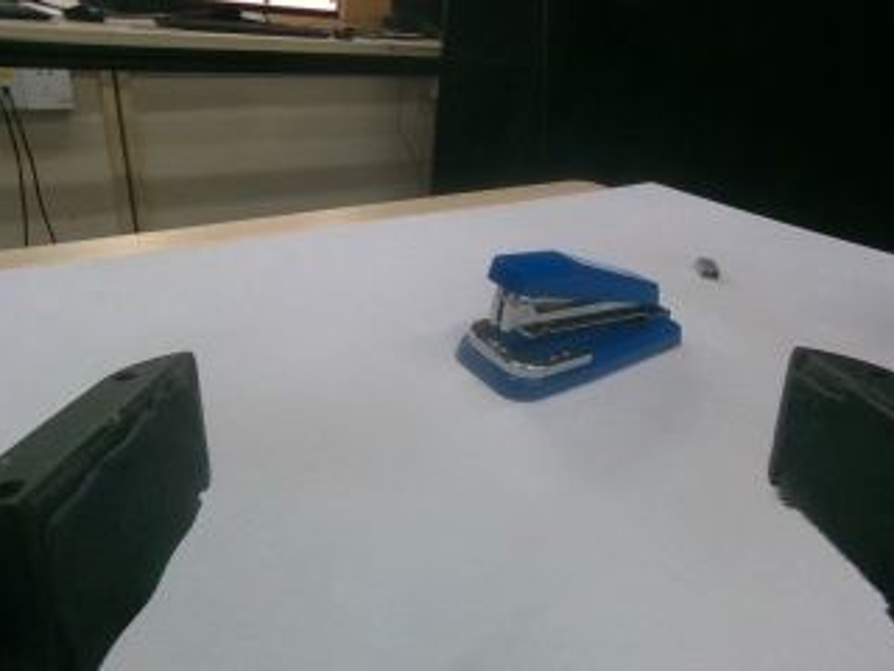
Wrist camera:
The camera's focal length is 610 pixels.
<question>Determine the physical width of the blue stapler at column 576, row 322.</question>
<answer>approx. 2.6 inches</answer>
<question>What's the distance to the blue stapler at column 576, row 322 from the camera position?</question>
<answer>approx. 12.5 inches</answer>
